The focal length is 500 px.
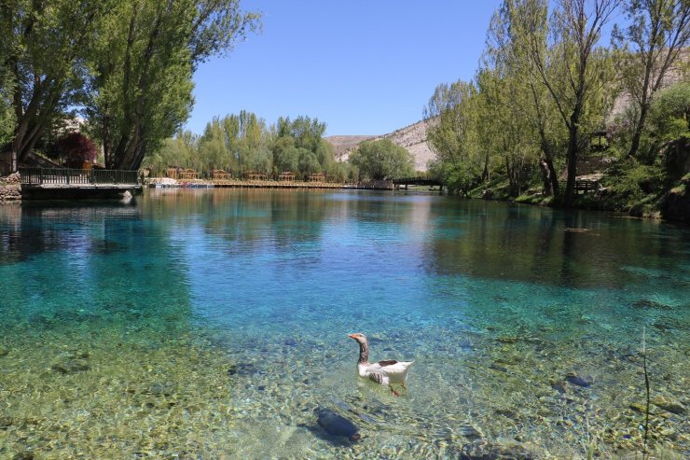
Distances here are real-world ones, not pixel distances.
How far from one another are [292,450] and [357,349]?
9.83ft

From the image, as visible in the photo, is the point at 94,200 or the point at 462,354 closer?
the point at 462,354

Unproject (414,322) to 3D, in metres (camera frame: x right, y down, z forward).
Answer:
(1.35, 1.79, 9.67)

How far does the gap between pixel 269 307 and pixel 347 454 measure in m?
5.76

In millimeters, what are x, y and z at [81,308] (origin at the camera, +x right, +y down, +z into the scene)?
(-5369, 1596, 10141)

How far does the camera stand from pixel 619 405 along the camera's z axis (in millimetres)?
6113

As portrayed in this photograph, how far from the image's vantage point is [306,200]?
61.9 m

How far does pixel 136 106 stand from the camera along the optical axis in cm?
4053

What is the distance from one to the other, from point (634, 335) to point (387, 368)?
17.6 feet

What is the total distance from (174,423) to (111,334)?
143 inches

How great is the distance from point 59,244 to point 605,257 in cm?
1964

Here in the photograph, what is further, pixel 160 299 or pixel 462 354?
pixel 160 299

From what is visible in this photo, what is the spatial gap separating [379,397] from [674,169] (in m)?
34.8

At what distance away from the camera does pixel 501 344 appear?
330 inches

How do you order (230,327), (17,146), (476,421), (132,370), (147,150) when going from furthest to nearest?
(147,150), (17,146), (230,327), (132,370), (476,421)

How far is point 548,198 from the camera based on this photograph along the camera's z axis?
163 feet

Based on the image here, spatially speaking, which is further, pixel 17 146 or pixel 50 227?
pixel 17 146

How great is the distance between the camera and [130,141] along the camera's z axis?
4769 centimetres

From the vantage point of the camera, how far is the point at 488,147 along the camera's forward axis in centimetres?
6900

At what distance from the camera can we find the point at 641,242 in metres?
21.7

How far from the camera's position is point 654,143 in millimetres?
39750

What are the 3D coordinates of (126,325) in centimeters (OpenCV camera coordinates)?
(-398, 173, 906)

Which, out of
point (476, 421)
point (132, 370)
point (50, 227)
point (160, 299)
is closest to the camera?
point (476, 421)
